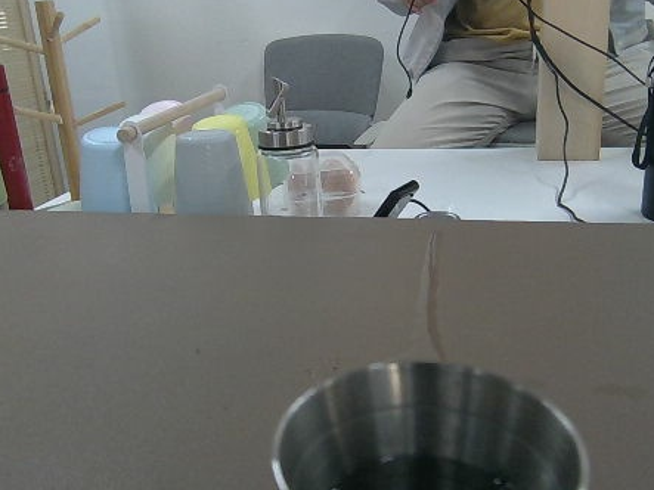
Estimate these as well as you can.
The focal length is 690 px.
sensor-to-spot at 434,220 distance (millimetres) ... 548
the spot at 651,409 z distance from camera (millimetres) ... 302
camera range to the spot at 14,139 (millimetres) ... 780
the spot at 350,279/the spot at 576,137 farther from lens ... spot at 576,137
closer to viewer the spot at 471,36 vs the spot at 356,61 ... spot at 471,36
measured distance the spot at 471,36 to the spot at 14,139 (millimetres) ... 1013
